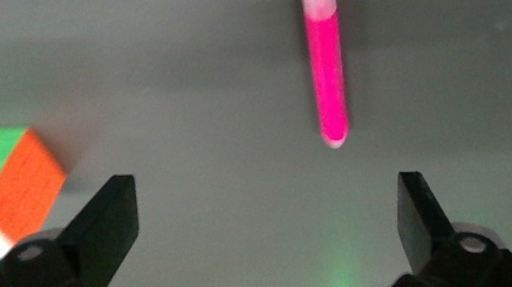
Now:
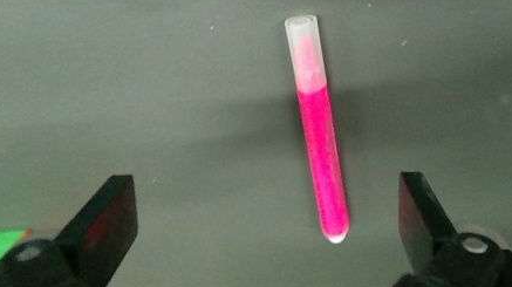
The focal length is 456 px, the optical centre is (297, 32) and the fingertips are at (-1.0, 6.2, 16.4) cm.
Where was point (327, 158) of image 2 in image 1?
[332, 75]
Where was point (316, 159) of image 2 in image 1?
[321, 76]
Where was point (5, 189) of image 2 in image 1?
[0, 93]
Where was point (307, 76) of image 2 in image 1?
[318, 4]
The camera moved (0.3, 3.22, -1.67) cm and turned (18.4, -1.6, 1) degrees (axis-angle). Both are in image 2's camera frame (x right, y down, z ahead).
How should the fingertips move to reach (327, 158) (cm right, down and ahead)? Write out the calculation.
Same point in image 1: (332, 75)
Lens distortion: small
Corrected for the turn = (332, 75) rotated by (-18.4, 1.6, -1) degrees = (351, 233)
Disparity in y = 233 - 158 = 75 px
Pixels from centre = 233 - 32 = 201 px
Depth = (focal length * move down - pixels from centre * move ahead) / disparity = (456 * 3.22 - 201 * (-1.67)) / 75 = (1468.32 - (-335.67)) / 75 = 1803.99 / 75 = 24.1 cm
Right of the camera = (x - centre x) * depth / focal length = (327 - 297) * 24.1 / 456 = 1.6 cm
Down from the camera = (y - centre y) * depth / focal length = (158 - 32) * 24.1 / 456 = 6.7 cm
Offset = (right, down, depth) - fingertips = (1.6, 6.7, 24.1) - (-1.0, 6.2, 16.4) = (2.6, 0.5, 7.7) cm
If I closed now, would that point be between the fingertips? no
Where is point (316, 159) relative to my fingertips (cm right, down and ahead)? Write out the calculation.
Same point in image 1: (321, 76)
Lens distortion: small
Corrected for the turn = (321, 76) rotated by (-18.4, 1.6, -1) degrees = (339, 234)
Disparity in y = 234 - 159 = 75 px
Pixels from centre = 234 - 32 = 202 px
Depth = (focal length * move down - pixels from centre * move ahead) / disparity = (456 * 3.22 - 202 * (-1.67)) / 75 = (1468.32 - (-337.34)) / 75 = 1805.66 / 75 = 24.1 cm
Right of the camera = (x - centre x) * depth / focal length = (316 - 297) * 24.1 / 456 = 1.0 cm
Down from the camera = (y - centre y) * depth / focal length = (159 - 32) * 24.1 / 456 = 6.7 cm
Offset = (right, down, depth) - fingertips = (1.0, 6.7, 24.1) - (-1.0, 6.2, 16.4) = (2.0, 0.5, 7.7) cm
If I closed now, would that point be between the fingertips? no
